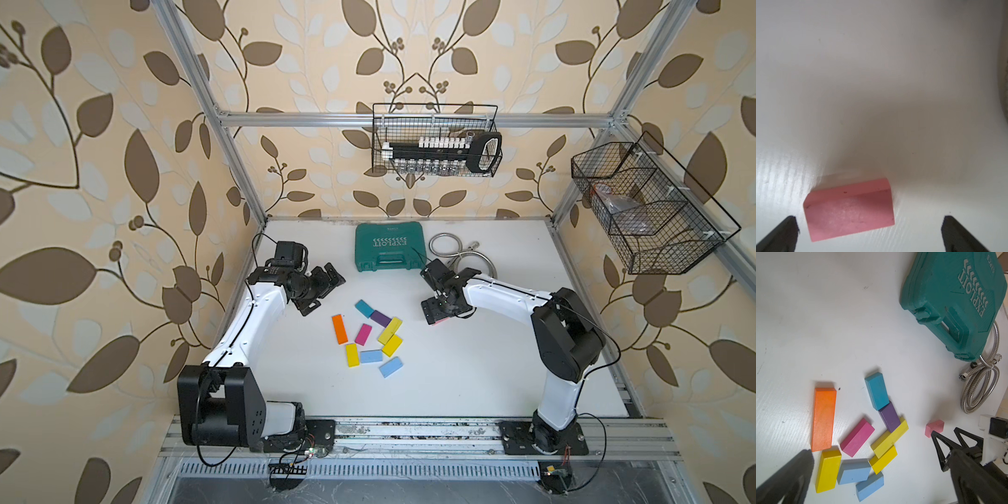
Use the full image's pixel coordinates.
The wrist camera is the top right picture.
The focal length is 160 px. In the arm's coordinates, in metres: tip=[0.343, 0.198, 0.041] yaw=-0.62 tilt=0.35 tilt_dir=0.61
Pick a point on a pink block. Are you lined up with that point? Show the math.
Pink block: at (849, 209)
Where the gripper would land: (864, 215)
Offset right in the picture: about -0.010 m
Offset up in the picture: about 0.004 m
Picture right, in the arm's axes = (cos(yaw), sin(yaw)) = (cos(-0.62), sin(-0.62)) = (0.814, -0.581)
Picture up, in the arm's axes = (-sin(yaw), cos(yaw)) = (0.581, 0.814)
Move = offset right * picture right + offset up * picture up = -0.010 * (0.814, -0.581) + 0.004 * (0.581, 0.814) = (-0.006, 0.009) m
New position = tip + move = (0.343, 0.198) + (-0.006, 0.009) = (0.337, 0.207) m
Distance to move = sqrt((-0.006)^2 + 0.009^2) = 0.011 m
Lined up (within 0.02 m)? 0.011 < 0.02, so yes
